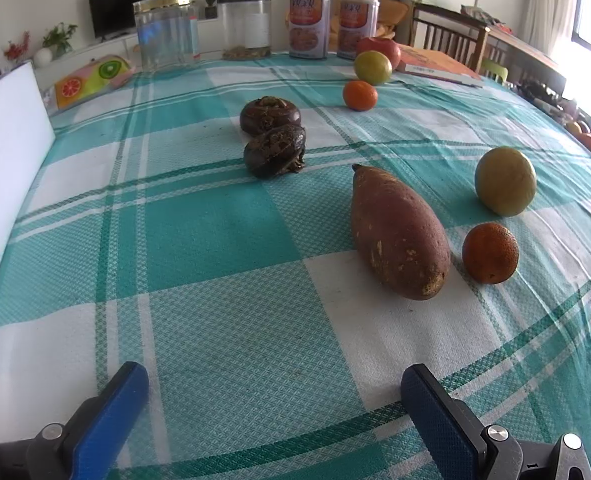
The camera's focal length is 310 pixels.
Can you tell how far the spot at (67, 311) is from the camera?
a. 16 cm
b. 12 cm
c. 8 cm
b
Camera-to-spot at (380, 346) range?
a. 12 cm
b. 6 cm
a
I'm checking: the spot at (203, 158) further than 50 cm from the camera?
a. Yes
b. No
b
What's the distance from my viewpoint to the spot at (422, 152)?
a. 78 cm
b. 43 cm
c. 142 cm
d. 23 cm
d
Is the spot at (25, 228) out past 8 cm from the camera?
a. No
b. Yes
b
